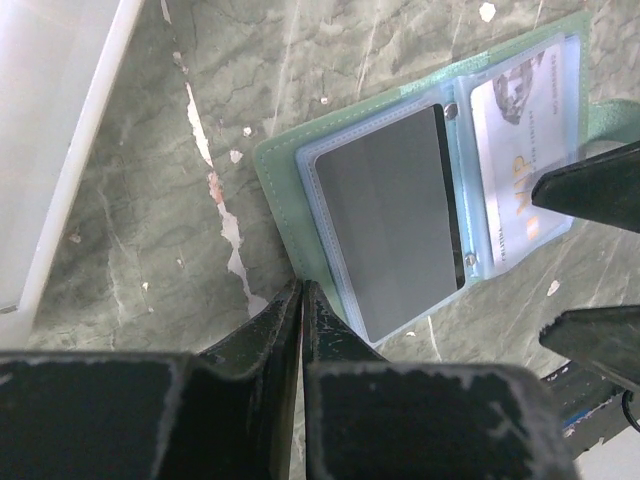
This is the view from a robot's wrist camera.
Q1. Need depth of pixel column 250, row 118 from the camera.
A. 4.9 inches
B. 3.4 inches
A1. A

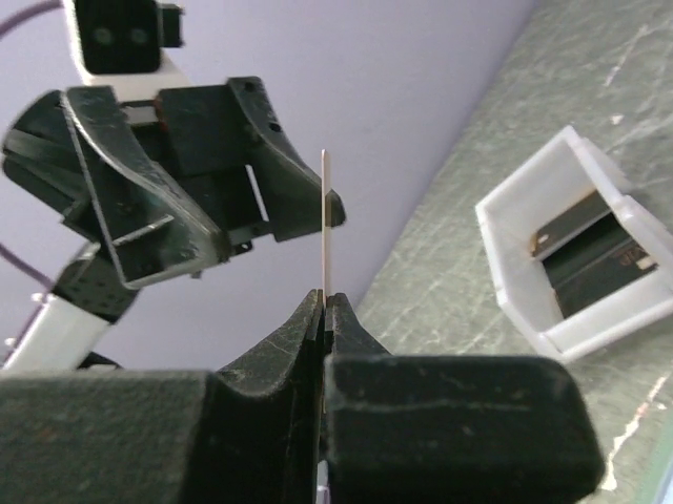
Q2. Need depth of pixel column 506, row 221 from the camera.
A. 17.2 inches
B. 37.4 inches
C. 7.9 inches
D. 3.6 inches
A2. A

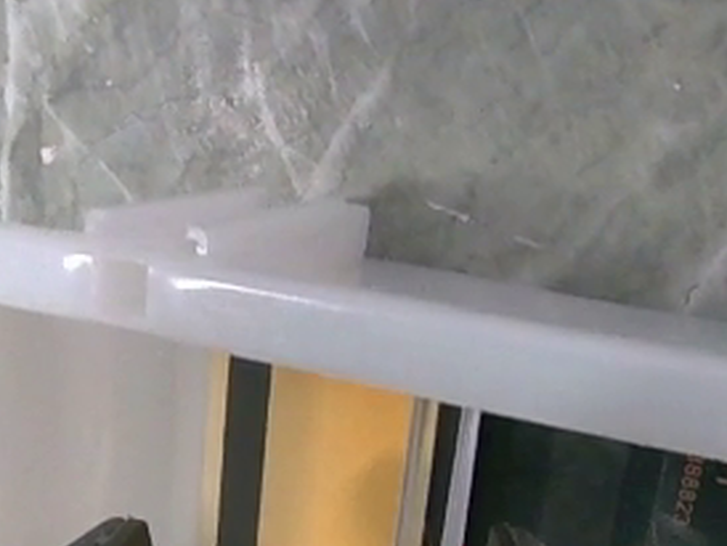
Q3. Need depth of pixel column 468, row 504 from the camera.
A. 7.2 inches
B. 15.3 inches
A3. A

